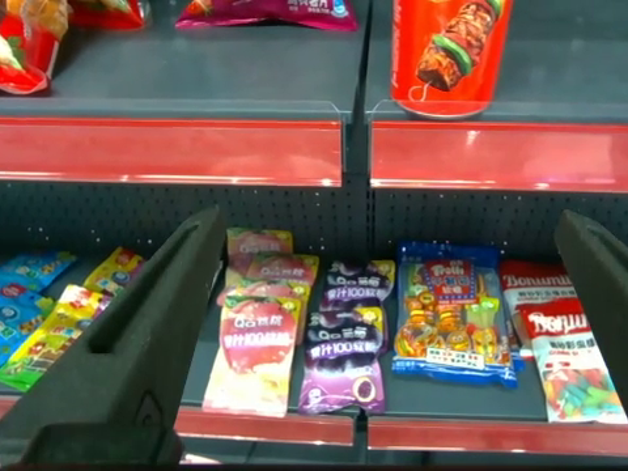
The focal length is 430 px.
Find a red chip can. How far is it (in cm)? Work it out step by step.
Location: (449, 32)
Edge pixels: (393, 59), (500, 59)
Size in the image = 500 - 393 = 107 px
Actual size ≈ 6.1 cm
Distance = focal length * actual size / size in the image = 430 * 6.1 / 107 = 24.5 cm
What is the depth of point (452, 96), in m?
0.24
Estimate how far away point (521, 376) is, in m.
0.57
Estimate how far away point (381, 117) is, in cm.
25.1
